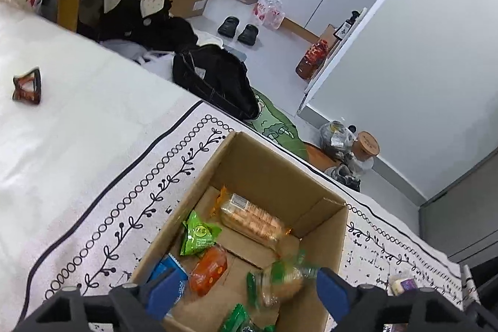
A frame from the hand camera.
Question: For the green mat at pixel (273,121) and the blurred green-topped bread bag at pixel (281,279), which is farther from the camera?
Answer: The green mat sits farther back.

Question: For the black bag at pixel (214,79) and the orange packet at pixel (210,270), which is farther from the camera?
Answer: The black bag sits farther back.

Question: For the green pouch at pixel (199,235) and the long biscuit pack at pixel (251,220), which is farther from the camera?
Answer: The long biscuit pack sits farther back.

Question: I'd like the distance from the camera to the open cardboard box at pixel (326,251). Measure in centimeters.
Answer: The open cardboard box at pixel (326,251) sits about 26.8 cm away.

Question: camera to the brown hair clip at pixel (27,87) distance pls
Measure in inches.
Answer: About 11.2 in from the camera.

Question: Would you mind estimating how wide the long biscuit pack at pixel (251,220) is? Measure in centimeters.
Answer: Around 3.6 cm across.

